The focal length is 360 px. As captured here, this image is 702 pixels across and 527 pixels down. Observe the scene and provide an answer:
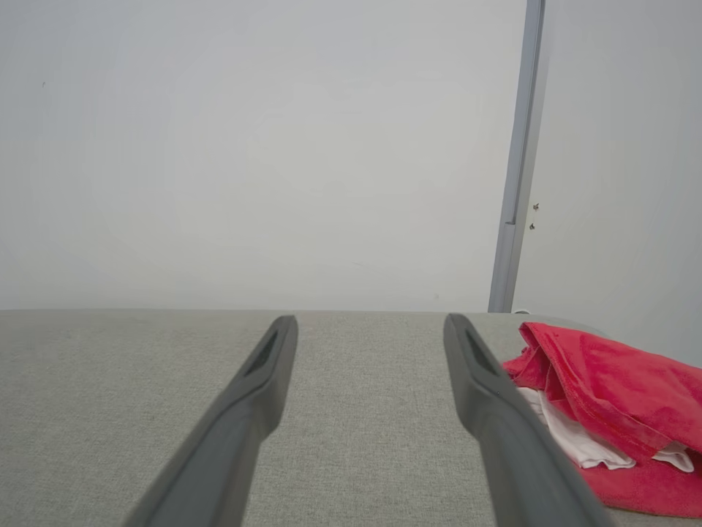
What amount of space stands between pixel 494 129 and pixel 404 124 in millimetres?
152

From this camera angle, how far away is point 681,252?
0.686m

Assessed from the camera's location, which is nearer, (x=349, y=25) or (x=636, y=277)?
(x=349, y=25)

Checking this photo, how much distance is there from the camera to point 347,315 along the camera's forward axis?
1.611 ft

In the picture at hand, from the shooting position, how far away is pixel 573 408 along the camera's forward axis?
0.260 meters

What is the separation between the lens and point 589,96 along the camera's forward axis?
23.72 inches

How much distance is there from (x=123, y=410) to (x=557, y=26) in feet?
2.575

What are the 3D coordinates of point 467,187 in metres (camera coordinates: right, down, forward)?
(0.204, -0.133, 0.627)

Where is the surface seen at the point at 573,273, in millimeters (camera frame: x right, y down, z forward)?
(448, 20, 713)

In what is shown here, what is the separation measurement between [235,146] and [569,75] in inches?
22.63

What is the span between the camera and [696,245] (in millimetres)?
680

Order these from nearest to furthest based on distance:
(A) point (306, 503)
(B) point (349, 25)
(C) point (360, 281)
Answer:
(A) point (306, 503) → (B) point (349, 25) → (C) point (360, 281)

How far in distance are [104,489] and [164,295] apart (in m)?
0.500

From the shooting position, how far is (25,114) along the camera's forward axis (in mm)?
600

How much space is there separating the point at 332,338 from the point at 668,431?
1.028 ft

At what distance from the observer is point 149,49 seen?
1.856 feet

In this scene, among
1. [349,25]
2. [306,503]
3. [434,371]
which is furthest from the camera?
[349,25]

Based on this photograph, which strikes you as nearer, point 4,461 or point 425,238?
point 4,461

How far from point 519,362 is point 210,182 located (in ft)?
1.819

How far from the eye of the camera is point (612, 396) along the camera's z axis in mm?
262

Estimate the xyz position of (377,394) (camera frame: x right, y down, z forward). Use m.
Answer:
(0.025, 0.123, 0.337)

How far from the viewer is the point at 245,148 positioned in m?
0.615

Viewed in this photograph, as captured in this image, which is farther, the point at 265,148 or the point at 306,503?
the point at 265,148
